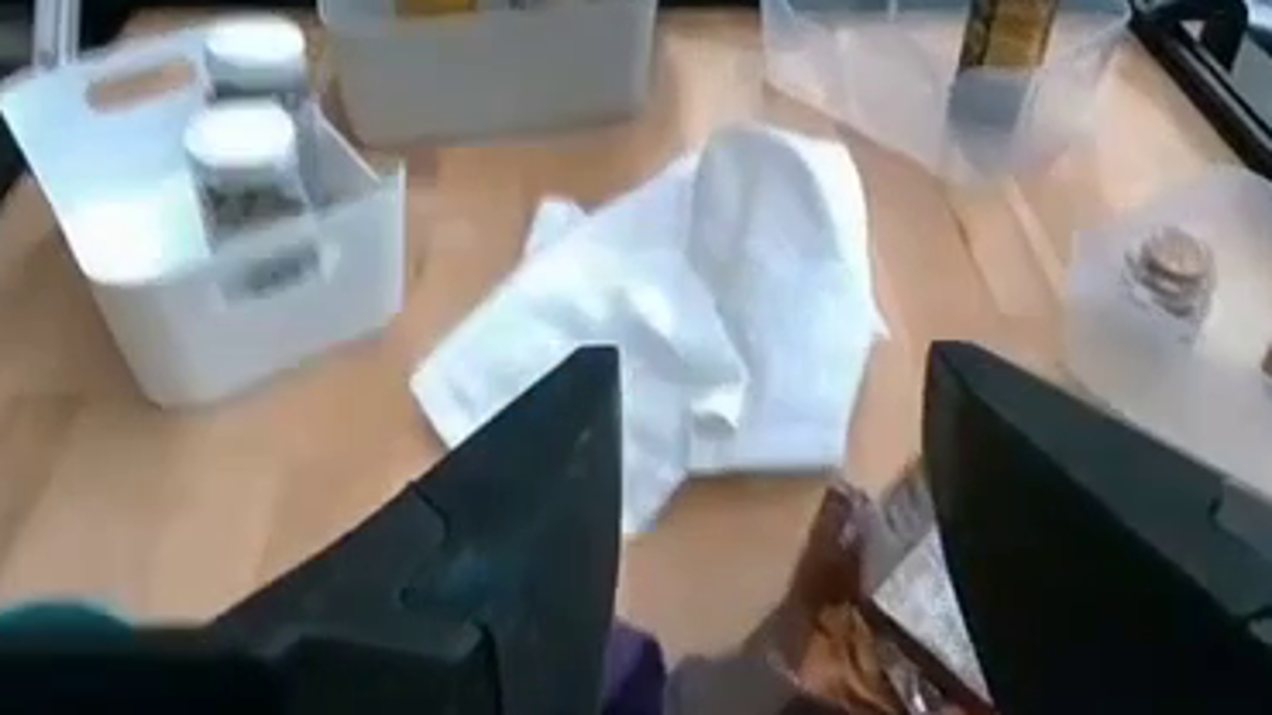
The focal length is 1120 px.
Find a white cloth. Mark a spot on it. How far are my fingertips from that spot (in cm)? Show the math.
Where the fingertips would meet: at (759, 406), depth: about 10.9 cm
White cloth: at (706, 273), depth: about 53.6 cm
Ahead = object depth - fingertip depth = 53.6 - 10.9 = 42.7 cm
Right of the fingertips: about 1.6 cm
Down from the fingertips: about 0.9 cm
Straight-line distance = sqrt(ahead^2 + right^2 + down^2) = sqrt(42.7^2 + 1.6^2 + 0.9^2) = 42.7 cm
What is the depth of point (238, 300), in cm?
46.8
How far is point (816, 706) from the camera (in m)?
0.39
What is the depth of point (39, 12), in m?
0.71
